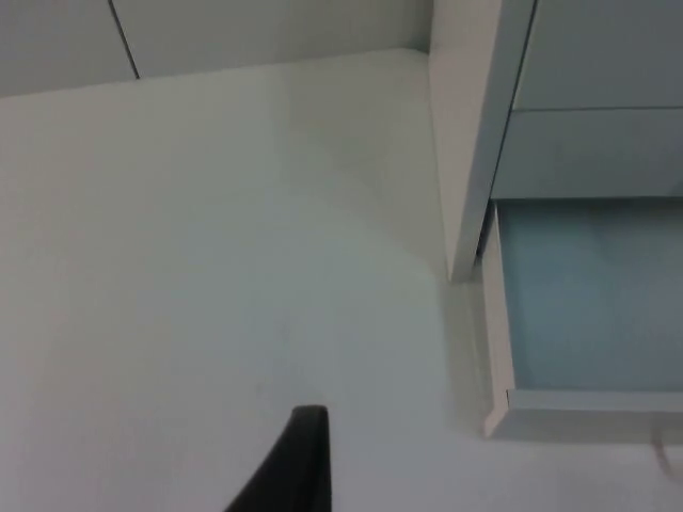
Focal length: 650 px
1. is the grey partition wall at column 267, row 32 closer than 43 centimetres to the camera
nope
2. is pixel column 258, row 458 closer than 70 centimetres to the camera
yep
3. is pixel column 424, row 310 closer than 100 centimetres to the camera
yep
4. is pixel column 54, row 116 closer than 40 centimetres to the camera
nope
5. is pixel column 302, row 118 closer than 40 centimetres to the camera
nope
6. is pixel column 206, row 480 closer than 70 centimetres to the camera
yep
